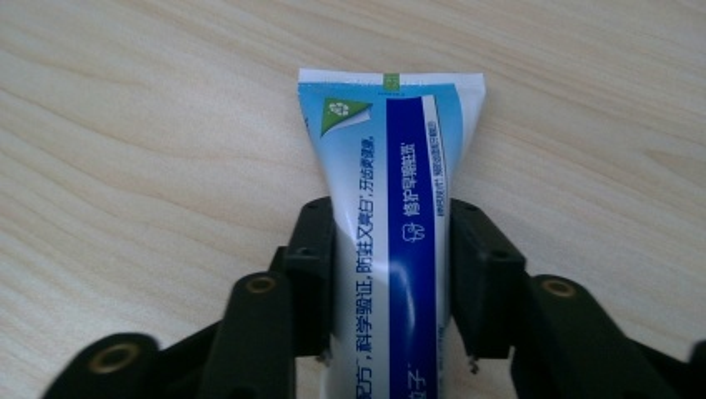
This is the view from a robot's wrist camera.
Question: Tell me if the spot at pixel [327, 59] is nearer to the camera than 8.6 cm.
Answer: nope

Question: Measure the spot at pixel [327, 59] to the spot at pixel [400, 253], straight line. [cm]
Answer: 8.4 cm

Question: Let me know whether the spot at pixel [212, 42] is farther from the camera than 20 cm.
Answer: nope

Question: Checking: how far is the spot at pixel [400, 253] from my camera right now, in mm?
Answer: 77 mm

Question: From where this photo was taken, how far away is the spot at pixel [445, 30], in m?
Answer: 0.132 m

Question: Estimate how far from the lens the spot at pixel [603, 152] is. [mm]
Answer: 120 mm

